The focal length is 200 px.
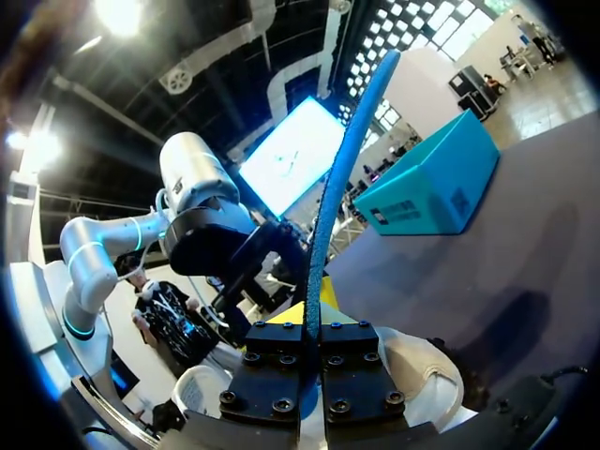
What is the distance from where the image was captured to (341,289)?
19.78 inches

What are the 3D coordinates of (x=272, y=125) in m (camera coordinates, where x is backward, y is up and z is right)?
(-5.838, 3.521, -1.361)

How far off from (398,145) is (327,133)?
5593 mm

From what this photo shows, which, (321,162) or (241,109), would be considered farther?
(241,109)

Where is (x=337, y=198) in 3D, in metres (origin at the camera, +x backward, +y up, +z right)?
(-0.077, 0.013, 0.010)

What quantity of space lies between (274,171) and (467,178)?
1667mm

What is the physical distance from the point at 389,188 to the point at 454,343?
0.32 m

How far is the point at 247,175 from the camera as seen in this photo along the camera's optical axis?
1.81 m

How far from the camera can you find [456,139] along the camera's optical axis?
0.28m

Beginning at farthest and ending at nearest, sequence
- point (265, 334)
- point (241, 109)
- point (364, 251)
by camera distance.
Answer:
point (241, 109), point (364, 251), point (265, 334)

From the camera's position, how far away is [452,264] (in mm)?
239

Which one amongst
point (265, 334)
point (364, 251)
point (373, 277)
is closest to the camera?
point (265, 334)

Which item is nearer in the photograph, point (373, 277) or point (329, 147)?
point (373, 277)

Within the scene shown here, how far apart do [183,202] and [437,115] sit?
599.0 cm

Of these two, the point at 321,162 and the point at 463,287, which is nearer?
the point at 463,287

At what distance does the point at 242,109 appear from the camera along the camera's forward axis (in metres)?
4.54

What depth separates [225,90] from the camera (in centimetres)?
366.8

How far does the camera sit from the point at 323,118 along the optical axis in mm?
1504

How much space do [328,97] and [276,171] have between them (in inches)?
246.58

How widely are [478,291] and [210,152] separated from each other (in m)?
0.42

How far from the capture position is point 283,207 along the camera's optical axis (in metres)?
1.82

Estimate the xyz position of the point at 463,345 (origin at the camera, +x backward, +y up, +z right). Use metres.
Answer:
(-0.127, -0.113, 0.148)

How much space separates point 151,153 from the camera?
11.435ft
